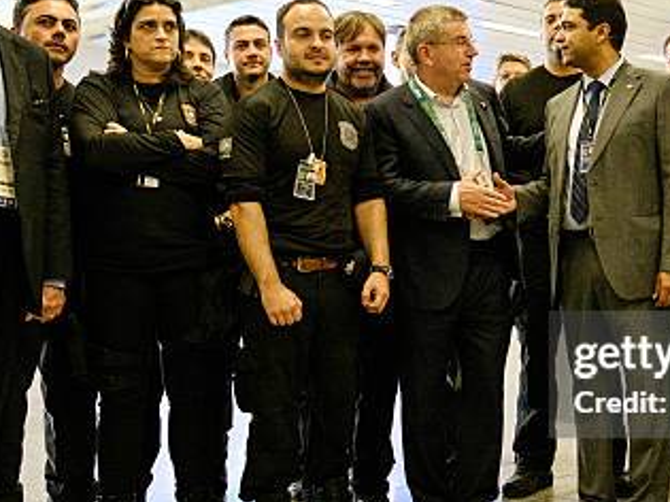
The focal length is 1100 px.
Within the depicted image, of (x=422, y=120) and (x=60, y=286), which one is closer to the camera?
(x=60, y=286)

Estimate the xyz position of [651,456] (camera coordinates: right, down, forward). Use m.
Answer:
(0.95, 0.61, 3.23)

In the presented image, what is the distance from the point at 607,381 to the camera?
10.9ft

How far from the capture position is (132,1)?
3174 mm

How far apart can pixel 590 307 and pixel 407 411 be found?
653 millimetres

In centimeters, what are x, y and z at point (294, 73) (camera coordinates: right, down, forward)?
(-12, -52, 321)

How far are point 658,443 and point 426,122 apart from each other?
3.97 ft

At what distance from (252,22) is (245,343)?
158 cm

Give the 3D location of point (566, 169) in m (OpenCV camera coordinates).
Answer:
(0.73, -0.26, 3.42)

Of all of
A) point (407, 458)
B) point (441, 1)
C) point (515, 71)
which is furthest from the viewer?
point (441, 1)

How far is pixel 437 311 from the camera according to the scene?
3.34 meters

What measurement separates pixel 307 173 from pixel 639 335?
1.10 meters

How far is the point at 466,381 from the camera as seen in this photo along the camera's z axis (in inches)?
135

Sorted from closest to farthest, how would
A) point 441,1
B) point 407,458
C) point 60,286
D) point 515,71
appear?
point 60,286, point 407,458, point 515,71, point 441,1

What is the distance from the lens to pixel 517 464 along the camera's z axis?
13.5 ft

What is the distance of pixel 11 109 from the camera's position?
2.83m

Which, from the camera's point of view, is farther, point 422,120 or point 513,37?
point 513,37

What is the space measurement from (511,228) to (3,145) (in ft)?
5.15

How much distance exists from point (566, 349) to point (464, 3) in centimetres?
867

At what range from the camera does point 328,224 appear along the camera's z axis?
3195mm

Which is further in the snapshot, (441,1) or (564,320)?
(441,1)

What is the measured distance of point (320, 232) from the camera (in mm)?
3172

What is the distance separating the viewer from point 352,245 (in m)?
3.26
